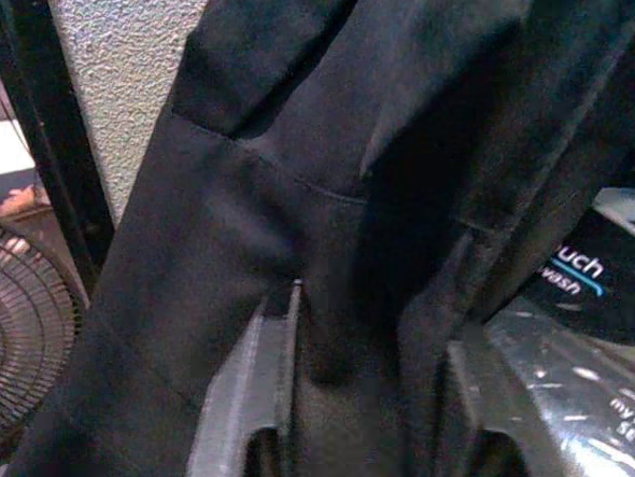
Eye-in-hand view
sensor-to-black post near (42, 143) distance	352 mm
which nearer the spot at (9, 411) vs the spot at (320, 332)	the spot at (320, 332)
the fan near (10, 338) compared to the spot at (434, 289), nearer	the spot at (434, 289)
